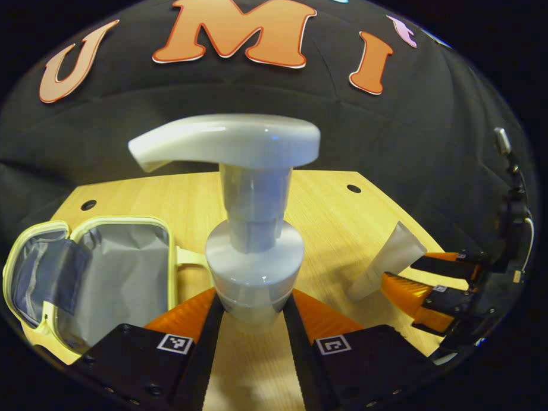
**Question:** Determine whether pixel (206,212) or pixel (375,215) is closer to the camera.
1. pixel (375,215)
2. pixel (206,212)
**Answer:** 2

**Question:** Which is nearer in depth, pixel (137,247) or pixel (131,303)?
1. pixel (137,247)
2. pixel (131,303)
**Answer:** 2

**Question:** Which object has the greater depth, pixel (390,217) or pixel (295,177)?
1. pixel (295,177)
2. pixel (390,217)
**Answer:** 1

